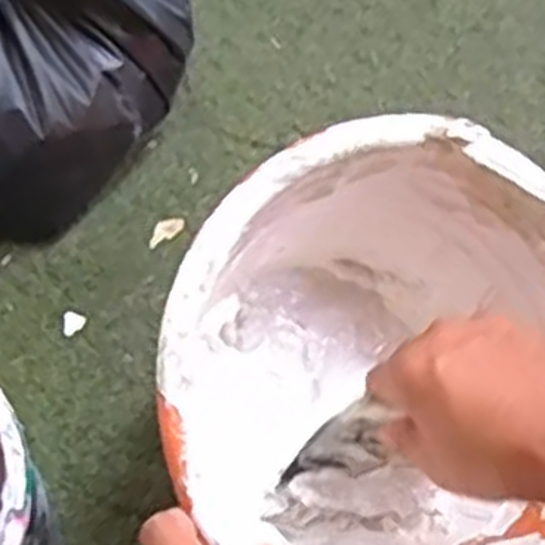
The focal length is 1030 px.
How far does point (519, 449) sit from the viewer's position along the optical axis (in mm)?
426

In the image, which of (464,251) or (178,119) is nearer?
(464,251)

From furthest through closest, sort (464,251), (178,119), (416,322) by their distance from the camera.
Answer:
(178,119)
(416,322)
(464,251)

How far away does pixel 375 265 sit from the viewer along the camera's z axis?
60.8cm

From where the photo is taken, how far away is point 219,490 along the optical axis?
56.8cm

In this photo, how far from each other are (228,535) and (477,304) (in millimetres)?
191

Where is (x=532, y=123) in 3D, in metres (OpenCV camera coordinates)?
(0.175, -0.100, 0.716)

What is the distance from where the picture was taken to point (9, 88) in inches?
24.10

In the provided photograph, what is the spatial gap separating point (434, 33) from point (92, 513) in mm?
413

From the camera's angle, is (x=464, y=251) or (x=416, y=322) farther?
(x=416, y=322)

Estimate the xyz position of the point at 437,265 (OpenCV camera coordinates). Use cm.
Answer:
(9.3, -0.3, 58.6)

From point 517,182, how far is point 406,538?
205 mm

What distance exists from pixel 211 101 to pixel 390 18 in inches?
5.65

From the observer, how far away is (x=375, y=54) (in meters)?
0.746

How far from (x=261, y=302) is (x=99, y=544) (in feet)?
0.583

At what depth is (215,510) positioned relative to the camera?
22.15 inches

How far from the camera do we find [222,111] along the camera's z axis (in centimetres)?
72.7

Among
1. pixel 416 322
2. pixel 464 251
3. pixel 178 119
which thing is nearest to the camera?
pixel 464 251

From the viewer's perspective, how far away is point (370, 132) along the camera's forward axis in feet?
1.581

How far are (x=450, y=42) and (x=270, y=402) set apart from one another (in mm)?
311

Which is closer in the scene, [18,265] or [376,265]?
[376,265]

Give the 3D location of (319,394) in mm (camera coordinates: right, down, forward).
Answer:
(28, 73, 610)

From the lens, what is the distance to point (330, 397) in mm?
612
